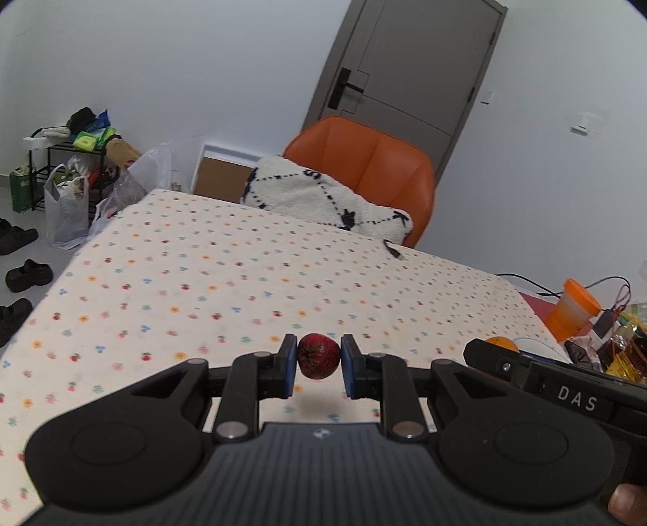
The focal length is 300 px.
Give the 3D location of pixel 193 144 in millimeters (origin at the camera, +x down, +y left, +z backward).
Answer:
(-697, 706, -1448)

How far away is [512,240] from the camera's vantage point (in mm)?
1123

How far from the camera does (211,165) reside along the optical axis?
144.2 cm

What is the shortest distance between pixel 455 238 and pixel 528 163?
0.581 meters

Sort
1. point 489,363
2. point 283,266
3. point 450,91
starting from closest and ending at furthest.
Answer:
point 489,363, point 283,266, point 450,91

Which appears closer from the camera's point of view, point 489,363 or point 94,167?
point 489,363

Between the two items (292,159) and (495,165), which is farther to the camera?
(495,165)

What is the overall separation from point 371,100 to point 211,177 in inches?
37.51

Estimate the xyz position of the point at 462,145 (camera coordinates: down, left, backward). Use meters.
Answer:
(-0.741, -0.834, -1.539)

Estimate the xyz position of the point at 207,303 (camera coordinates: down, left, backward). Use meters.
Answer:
(0.029, 0.102, -0.255)

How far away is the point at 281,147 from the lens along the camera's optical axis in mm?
1544

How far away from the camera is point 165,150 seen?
1.260 m

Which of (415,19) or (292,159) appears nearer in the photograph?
(292,159)

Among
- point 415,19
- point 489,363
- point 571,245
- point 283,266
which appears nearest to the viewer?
point 489,363

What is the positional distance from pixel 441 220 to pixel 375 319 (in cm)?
152.3

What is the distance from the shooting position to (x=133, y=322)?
0.204m

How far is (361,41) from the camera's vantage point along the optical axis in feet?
4.048

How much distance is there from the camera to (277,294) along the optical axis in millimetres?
300

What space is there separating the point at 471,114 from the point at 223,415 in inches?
76.51

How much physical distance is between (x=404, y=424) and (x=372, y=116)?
1.695 m

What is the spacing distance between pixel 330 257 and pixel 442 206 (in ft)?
4.885

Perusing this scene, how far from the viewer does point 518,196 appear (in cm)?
111.0

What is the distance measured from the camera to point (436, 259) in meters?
0.536
